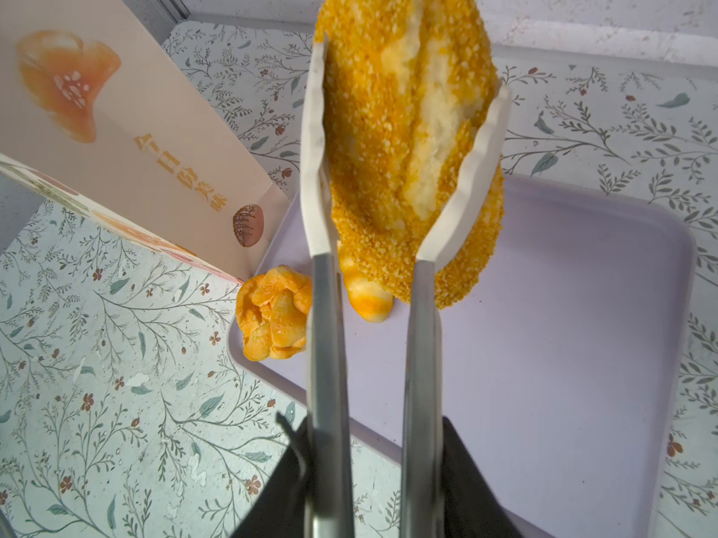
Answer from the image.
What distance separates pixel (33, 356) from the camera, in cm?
44.1
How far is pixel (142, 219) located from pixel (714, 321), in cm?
44.3
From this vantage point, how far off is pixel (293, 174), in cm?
40.1
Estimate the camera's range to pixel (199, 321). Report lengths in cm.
37.3
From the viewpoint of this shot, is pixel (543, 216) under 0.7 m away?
yes
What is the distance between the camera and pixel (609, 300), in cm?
24.3
